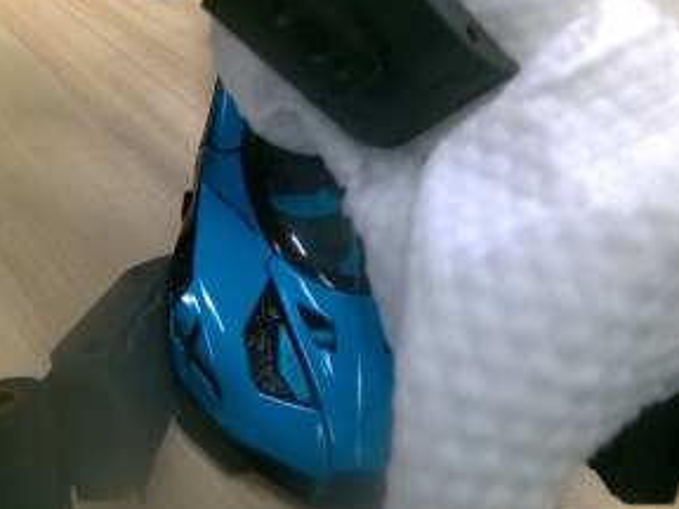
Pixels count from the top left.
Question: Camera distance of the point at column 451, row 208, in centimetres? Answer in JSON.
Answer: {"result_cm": 6.5}

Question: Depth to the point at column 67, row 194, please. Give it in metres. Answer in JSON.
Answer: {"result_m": 0.124}

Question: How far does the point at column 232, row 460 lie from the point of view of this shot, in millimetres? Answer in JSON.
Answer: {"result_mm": 88}

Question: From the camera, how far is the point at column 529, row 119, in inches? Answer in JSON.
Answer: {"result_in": 2.6}

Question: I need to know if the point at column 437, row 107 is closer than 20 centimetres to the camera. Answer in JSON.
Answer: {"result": true}

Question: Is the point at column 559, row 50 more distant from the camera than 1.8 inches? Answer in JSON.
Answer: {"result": true}

